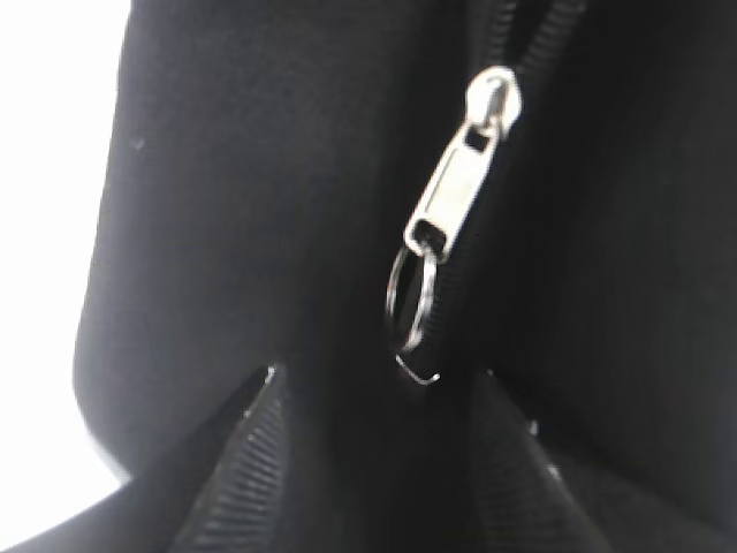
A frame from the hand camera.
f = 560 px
- Find the depth of the surface at (237, 425). Give it in inches.
= 3.6
- Find the depth of the surface at (630, 508). Give it in inches.
= 2.8
- Find the depth of the surface at (242, 456). Give it in inches.
= 3.4
- Find the depth of the surface at (656, 499). Give it in inches.
= 2.9
- Find the depth of the surface at (196, 500). Give it in inches.
= 2.8
